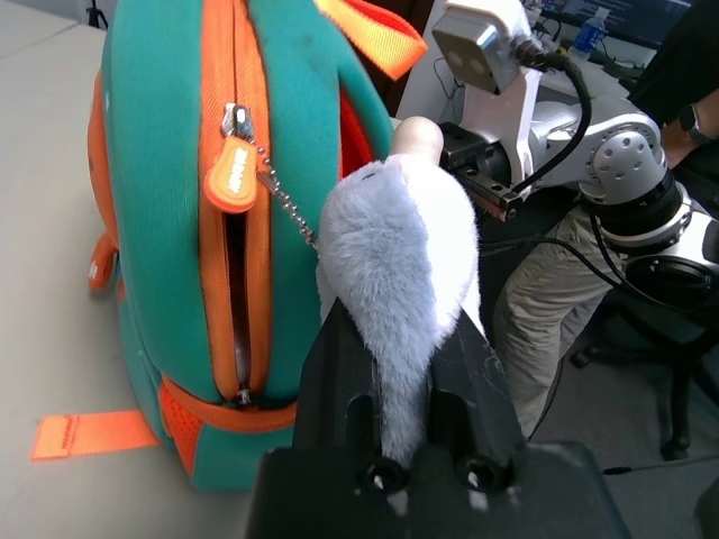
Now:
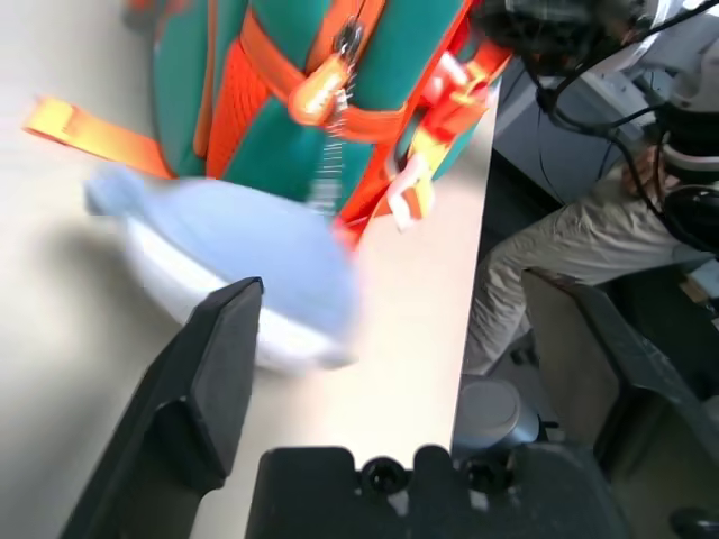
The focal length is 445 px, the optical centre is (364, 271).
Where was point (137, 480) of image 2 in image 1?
on the gripper
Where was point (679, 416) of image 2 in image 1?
on the gripper
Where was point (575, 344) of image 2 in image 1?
on the gripper
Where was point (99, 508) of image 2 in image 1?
on the gripper
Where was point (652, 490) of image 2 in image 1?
on the gripper
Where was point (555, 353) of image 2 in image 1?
on the gripper
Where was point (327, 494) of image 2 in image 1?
on the gripper
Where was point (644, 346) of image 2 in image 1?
on the gripper
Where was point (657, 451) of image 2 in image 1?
on the gripper
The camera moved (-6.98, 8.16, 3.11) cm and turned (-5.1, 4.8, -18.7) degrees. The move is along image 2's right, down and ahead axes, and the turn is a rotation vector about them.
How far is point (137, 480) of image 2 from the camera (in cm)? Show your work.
Same point in image 1: it moves with the camera, so can't triangulate
Depth by eye ≈ 6.6 cm
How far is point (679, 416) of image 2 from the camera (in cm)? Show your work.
Same point in image 1: it moves with the camera, so can't triangulate
Depth by eye ≈ 7.0 cm
